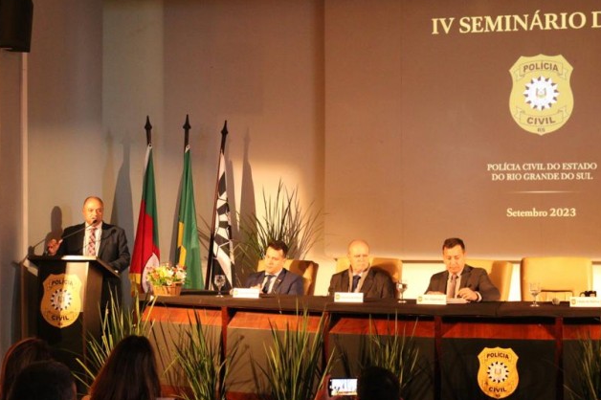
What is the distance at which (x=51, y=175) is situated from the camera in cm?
699

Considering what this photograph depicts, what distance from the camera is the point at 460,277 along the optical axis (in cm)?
573

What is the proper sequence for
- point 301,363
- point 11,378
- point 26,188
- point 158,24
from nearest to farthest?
1. point 11,378
2. point 301,363
3. point 26,188
4. point 158,24

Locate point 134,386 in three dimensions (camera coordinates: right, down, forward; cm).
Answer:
(-50, 57, 271)

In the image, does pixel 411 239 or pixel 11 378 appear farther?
pixel 411 239

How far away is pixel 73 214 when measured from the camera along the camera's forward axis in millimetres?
7315

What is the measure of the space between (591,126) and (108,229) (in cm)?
382

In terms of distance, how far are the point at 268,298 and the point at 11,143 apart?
2.56 meters

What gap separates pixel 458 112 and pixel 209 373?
11.6ft

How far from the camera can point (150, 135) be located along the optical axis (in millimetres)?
7584

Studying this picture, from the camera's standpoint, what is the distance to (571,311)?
429 cm

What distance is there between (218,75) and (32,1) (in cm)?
180

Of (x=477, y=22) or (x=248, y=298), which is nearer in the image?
(x=248, y=298)

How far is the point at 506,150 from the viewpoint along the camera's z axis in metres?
7.02

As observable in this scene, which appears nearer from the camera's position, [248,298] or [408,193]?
[248,298]

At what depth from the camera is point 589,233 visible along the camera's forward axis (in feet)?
22.4

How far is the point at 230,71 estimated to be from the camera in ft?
25.3

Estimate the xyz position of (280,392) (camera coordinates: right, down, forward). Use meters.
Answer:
(-0.09, 0.93, 4.25)

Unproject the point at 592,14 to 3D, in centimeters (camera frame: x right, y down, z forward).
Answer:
(229, -145, 688)

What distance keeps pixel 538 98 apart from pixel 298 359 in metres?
3.68

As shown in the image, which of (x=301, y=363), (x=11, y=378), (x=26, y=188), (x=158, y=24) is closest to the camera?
(x=11, y=378)

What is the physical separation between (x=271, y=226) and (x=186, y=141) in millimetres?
1002

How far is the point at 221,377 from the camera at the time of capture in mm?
4836
